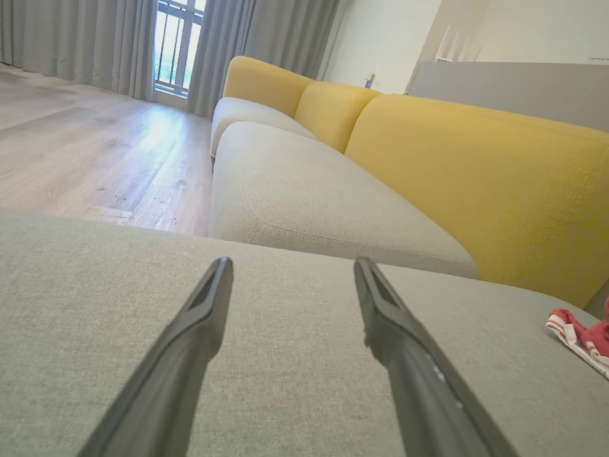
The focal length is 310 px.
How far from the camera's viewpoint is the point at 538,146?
2.307ft

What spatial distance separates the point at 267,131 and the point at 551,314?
107.7cm

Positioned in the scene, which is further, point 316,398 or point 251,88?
point 251,88

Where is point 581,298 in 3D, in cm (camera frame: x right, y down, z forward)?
(65.7, 16.5, 73.3)

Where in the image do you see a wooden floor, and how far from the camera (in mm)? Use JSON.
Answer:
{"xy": [44, 139], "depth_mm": 1396}

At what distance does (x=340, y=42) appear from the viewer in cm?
289.9

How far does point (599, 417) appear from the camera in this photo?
24.8 centimetres

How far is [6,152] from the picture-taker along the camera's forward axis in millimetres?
1145

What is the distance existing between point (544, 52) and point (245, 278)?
5.567ft

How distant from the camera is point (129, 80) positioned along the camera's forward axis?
301.8 cm

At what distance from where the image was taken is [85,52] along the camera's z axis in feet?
9.28

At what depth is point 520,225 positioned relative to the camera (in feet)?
2.25

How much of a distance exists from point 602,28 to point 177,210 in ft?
5.64

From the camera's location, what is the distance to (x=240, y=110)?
1.72 m

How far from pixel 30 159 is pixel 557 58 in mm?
2158

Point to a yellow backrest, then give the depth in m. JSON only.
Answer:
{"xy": [494, 177], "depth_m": 0.771}

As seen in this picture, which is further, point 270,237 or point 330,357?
point 270,237

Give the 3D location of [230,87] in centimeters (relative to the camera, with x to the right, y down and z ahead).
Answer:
(-59.7, -113.6, 250.4)

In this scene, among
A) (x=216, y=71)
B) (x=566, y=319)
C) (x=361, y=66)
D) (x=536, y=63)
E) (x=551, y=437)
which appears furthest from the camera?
(x=216, y=71)
